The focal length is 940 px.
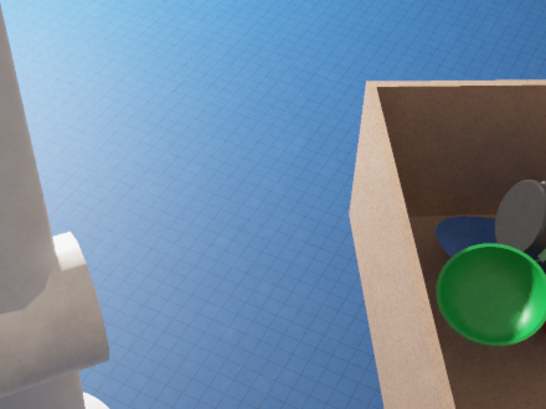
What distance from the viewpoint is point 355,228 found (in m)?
0.93

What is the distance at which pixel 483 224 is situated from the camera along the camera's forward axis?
91.9 cm

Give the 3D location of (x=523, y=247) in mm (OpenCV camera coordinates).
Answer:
(207, 35, 778)

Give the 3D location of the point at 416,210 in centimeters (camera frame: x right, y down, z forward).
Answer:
(14.6, 0.6, 95.5)

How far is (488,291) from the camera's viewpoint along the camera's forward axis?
770mm

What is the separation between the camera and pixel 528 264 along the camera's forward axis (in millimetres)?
757

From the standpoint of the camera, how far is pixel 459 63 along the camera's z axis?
3.811ft

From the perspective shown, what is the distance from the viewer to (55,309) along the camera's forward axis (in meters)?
0.58

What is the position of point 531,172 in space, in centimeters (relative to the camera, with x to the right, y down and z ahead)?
(25.7, -3.1, 92.9)

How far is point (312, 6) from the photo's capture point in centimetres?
124.2

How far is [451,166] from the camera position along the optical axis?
91.6 cm

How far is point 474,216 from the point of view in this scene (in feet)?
3.05
